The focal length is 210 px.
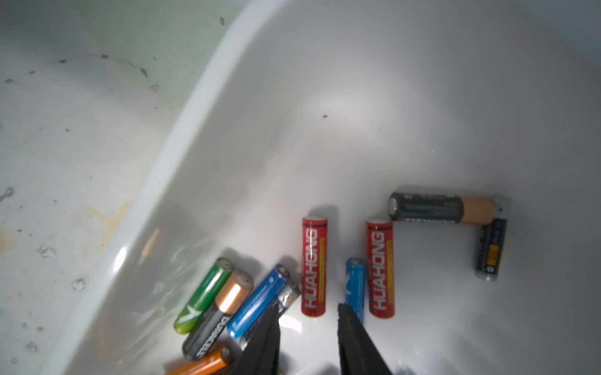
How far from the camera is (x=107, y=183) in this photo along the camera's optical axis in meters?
0.12

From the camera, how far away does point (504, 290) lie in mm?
124

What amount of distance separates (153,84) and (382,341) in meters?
0.19

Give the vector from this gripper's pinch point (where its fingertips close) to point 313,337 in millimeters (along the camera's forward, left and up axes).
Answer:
(31, -7, -31)

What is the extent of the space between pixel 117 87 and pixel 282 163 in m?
0.10

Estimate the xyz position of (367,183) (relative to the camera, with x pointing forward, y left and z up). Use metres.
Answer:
(0.116, -0.037, 0.004)

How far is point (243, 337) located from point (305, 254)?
0.06 metres

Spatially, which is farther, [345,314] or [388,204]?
[388,204]

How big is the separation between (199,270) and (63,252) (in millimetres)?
82

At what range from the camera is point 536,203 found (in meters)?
0.12

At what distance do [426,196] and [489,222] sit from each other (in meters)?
0.04

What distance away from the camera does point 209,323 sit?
0.11m

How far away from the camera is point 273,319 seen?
83 mm

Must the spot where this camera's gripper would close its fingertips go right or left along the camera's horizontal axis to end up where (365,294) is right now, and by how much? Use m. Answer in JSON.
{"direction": "right", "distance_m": 0.037}

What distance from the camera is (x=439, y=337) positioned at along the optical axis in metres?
0.13

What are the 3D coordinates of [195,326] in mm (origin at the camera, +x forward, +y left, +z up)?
(116, 58, -69)

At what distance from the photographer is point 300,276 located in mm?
122

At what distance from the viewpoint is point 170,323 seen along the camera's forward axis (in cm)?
12.6

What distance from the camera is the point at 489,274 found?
0.11m

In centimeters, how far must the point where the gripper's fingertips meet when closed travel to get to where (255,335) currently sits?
2.7

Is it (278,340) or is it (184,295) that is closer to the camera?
(278,340)

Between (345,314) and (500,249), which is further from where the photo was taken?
(500,249)

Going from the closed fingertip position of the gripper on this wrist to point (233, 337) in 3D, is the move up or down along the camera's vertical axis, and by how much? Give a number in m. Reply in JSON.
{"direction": "down", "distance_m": 0.024}

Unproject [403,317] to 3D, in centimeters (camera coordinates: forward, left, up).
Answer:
(12.5, -6.1, -7.0)

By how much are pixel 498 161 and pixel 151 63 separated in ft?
0.65
